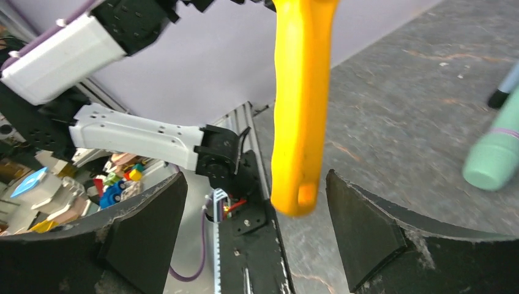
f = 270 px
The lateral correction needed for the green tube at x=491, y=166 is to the right.
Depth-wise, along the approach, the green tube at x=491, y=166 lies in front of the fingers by 0.086 metres.
